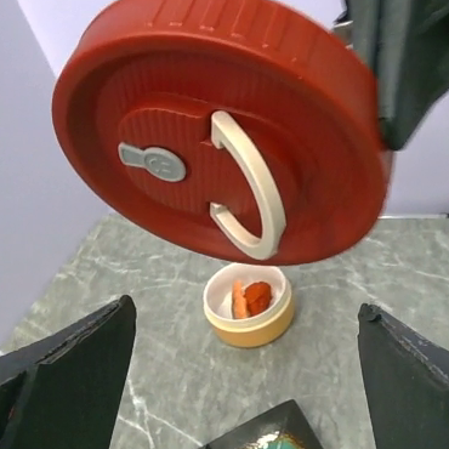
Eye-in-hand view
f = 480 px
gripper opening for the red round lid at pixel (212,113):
10.0 cm.
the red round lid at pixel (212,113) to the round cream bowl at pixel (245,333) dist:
46.8 cm.
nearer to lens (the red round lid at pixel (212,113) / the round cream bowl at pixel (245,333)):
The red round lid.
